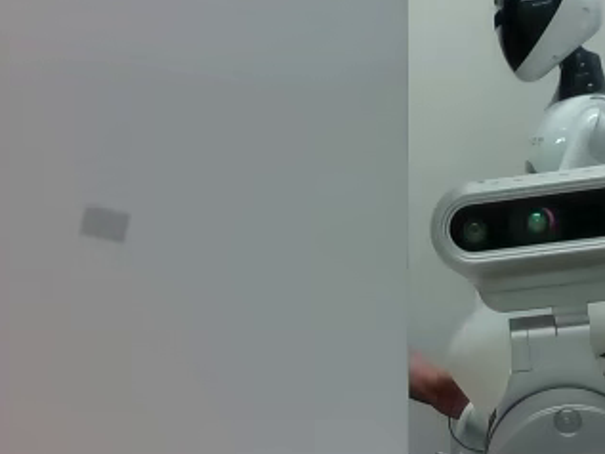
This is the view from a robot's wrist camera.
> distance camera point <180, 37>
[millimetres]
767
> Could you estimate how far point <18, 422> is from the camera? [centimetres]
78.4
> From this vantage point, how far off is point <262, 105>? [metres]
0.769
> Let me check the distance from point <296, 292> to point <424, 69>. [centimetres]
186.0
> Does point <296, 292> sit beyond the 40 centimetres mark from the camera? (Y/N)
Y
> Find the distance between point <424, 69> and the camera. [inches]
101.3
